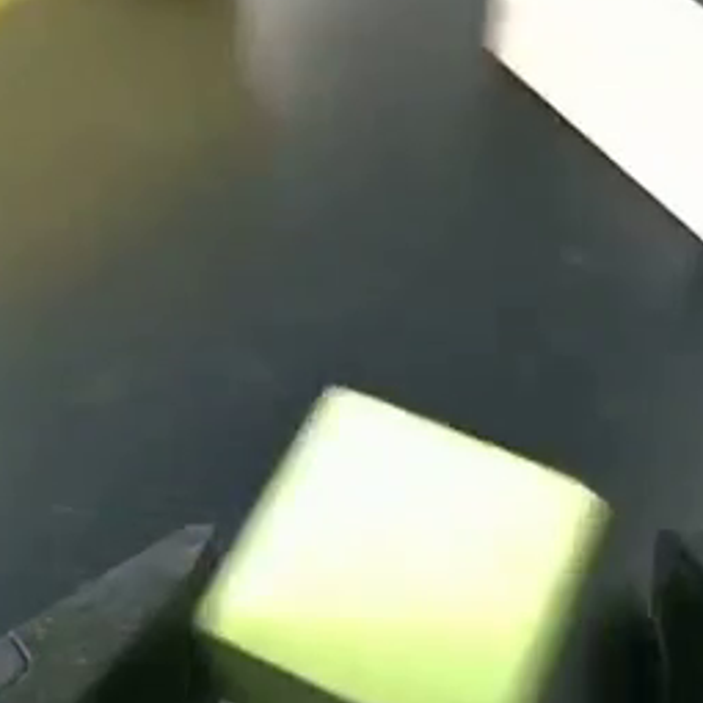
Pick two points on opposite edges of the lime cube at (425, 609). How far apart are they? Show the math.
Actual span ≈ 3.3 cm
Edge pixels: (250, 518), (548, 673)
Apparent span = √((548 − 250)² + (673 − 518)²) = 336 px
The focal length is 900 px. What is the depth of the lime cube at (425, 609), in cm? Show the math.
Distance = focal length × actual span / apparent span = 900 × 3.3 / 336 = 8.8 cm
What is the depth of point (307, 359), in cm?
13.5
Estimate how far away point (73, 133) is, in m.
0.161
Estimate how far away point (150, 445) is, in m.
0.126
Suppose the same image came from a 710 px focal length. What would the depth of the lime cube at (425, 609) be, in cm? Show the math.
Distance = focal length × actual span / apparent span = 710 × 3.3 / 336 = 7.0 cm
